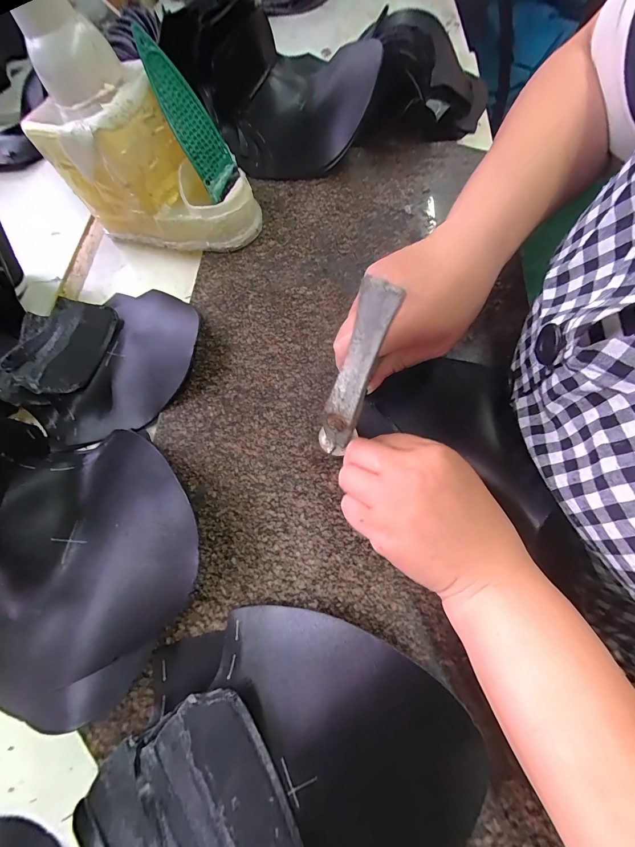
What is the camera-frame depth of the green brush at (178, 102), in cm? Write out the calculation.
Edges: (133, 22), (228, 190)
Physical span across the line of sight ~ 18.4 cm
Apparent span = sqrt((228 - 133)**2 + (190 - 22)**2) = 193 px
Focal length ~ 320 px
Distance = focal length * physical span / apparent span = 320 * 18.4 / 193 = 30.5 cm
